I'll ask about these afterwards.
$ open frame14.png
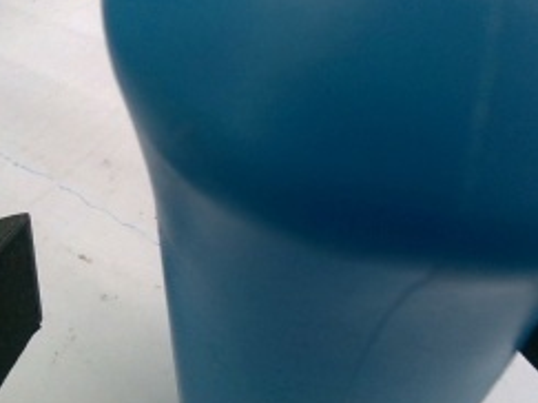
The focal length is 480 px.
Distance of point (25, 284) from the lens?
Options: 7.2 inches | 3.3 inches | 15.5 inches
3.3 inches
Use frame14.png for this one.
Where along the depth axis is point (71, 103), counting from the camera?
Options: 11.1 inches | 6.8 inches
11.1 inches
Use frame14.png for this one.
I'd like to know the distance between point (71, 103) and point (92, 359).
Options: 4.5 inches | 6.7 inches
6.7 inches
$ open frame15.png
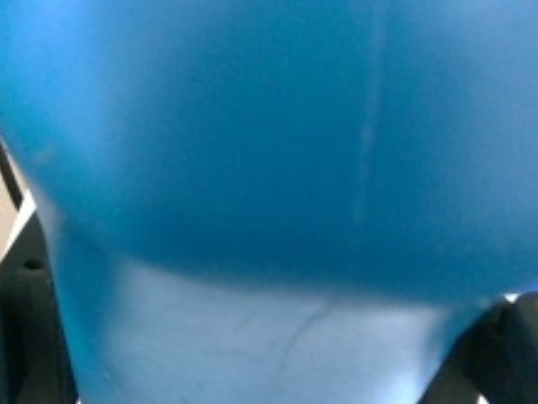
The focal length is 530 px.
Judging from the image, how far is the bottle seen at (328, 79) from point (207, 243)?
0.6 inches
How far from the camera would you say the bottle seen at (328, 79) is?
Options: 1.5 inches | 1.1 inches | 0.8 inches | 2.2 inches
1.5 inches
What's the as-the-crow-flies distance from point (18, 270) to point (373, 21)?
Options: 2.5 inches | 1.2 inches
2.5 inches
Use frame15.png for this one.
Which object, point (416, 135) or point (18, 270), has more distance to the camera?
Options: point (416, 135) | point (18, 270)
point (18, 270)
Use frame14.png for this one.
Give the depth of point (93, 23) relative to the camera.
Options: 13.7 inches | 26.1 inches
13.7 inches
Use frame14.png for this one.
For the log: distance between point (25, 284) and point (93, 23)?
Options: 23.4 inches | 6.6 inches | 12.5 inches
12.5 inches
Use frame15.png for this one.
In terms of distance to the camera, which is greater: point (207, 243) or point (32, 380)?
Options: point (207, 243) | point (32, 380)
point (32, 380)
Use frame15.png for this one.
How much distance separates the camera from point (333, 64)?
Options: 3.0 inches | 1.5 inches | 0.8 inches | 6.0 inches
1.5 inches
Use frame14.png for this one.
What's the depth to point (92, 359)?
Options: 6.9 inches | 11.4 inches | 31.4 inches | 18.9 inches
6.9 inches
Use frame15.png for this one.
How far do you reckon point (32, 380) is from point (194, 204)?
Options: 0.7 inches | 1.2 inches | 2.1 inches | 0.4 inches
2.1 inches
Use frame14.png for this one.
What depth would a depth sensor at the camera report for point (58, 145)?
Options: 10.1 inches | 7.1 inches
10.1 inches
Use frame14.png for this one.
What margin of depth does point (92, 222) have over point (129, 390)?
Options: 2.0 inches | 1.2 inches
2.0 inches
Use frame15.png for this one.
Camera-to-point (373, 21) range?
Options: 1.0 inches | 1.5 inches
1.5 inches
